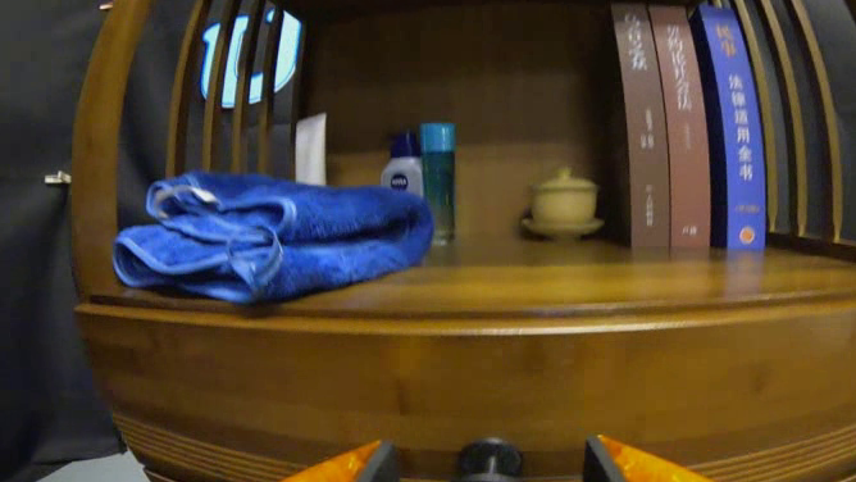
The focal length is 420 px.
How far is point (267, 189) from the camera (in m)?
0.24
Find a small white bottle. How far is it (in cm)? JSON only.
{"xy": [405, 174], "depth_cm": 44.4}
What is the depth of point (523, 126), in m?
0.48
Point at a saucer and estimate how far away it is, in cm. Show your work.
Position in the image: (564, 232)
Edges: (524, 227), (597, 229)
Span in the image = √((597 - 524)² + (229 - 227)²) = 73 px
True span ≈ 7.5 cm
Distance from the camera = focal length × true span / span in the image = 420 × 7.5 / 73 = 43.2 cm
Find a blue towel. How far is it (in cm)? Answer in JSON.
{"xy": [256, 239], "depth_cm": 18.9}
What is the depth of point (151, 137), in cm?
77.4
